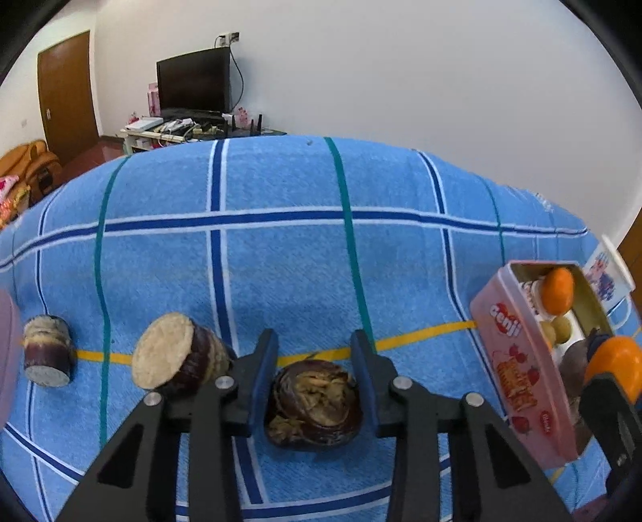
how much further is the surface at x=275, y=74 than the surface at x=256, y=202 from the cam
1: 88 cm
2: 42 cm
1
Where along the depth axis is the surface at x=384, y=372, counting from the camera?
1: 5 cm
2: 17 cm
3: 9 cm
3
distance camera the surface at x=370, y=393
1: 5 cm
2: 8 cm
2
